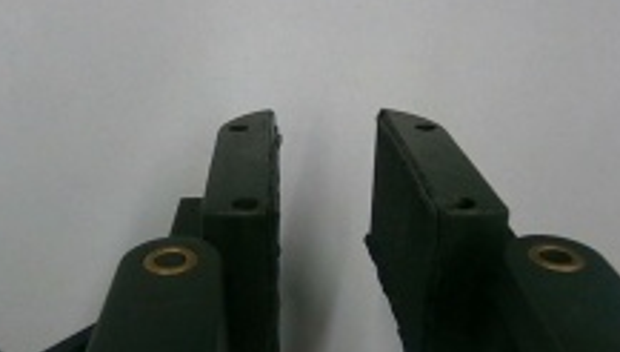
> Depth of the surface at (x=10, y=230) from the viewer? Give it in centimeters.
10.5cm.
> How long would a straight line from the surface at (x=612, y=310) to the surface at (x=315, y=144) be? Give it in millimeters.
73mm.
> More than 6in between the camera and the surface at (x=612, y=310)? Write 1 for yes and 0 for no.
0
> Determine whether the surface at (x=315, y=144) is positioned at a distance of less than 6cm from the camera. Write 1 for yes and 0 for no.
0
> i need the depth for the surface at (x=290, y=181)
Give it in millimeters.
124mm.
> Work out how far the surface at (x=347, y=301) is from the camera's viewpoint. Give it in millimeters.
120mm.
